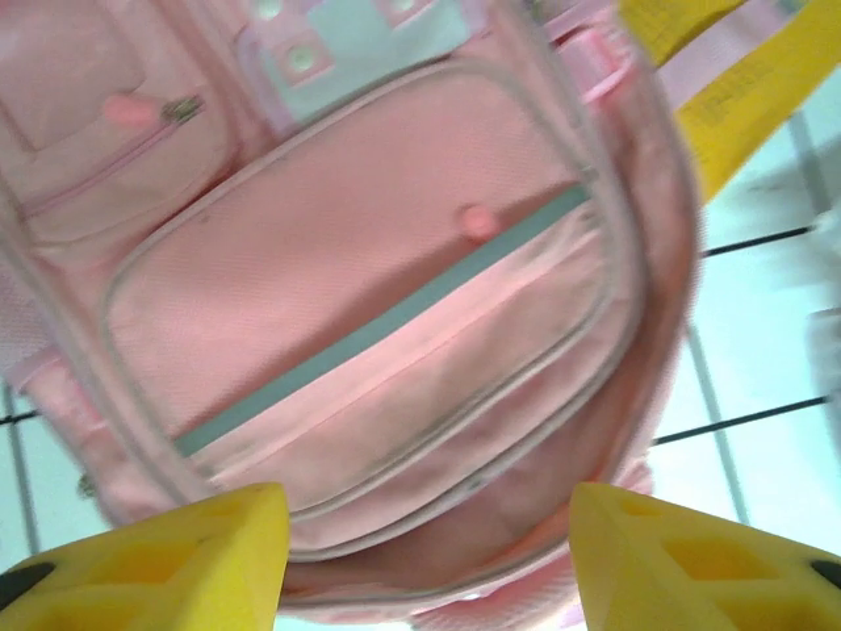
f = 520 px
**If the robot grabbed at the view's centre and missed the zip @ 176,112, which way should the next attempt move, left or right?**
Left.

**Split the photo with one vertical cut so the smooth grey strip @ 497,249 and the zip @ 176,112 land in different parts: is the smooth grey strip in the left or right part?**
Right.

